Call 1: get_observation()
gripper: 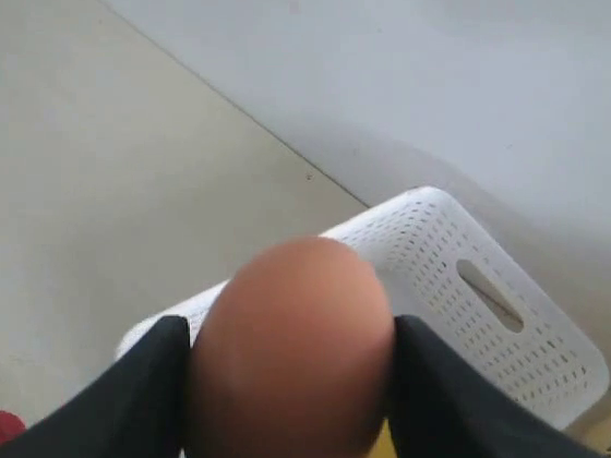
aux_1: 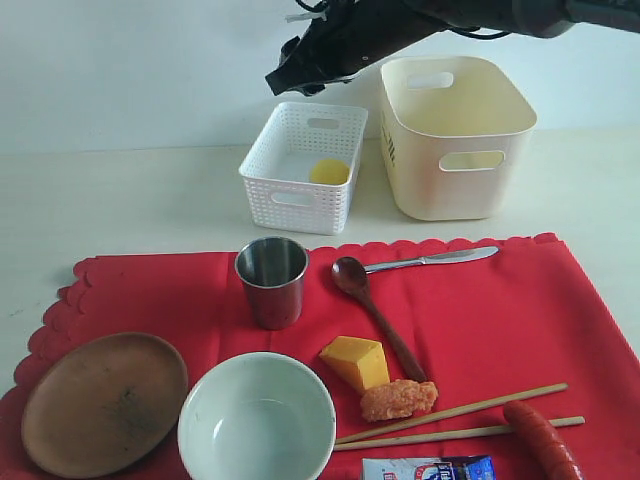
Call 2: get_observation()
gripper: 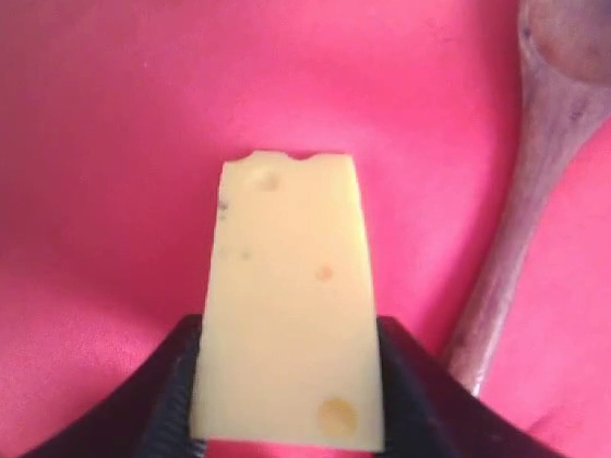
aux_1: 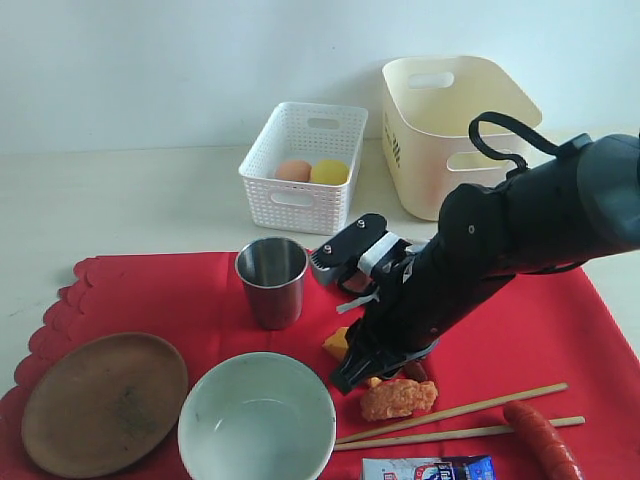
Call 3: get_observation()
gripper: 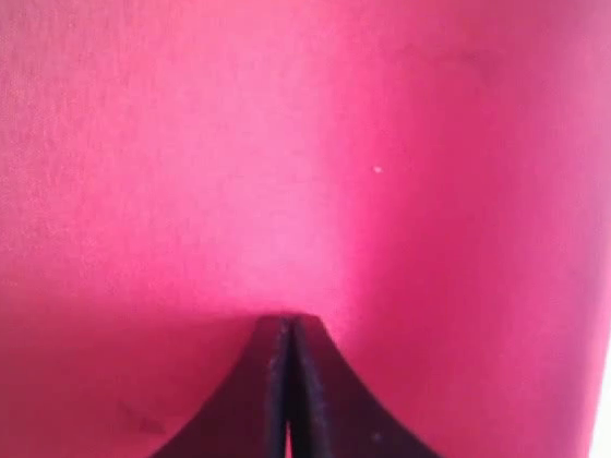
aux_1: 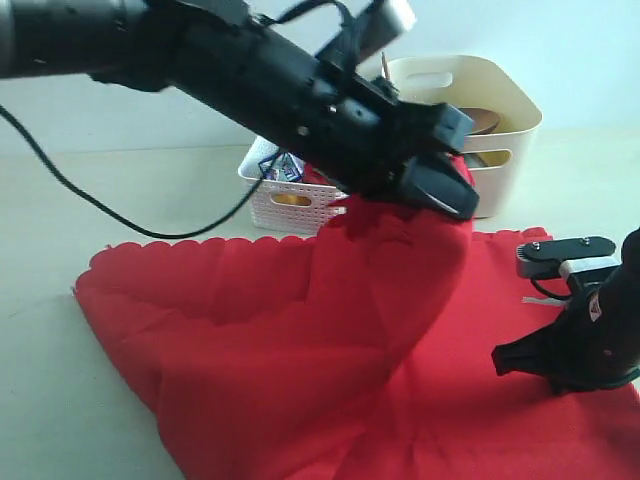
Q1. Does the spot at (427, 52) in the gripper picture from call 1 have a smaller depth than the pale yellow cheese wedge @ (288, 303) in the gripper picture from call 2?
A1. no

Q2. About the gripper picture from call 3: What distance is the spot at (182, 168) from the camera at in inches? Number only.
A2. 4

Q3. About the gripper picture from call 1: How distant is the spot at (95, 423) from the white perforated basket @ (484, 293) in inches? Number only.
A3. 12

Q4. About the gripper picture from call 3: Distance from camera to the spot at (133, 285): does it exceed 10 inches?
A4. no

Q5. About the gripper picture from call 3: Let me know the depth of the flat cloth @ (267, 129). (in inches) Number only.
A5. 4

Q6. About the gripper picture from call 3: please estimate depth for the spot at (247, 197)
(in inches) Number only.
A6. 4

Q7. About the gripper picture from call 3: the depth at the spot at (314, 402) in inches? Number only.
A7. 3

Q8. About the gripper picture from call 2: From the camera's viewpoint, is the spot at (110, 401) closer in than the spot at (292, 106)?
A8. yes

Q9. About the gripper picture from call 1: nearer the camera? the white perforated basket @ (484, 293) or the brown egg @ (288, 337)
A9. brown egg

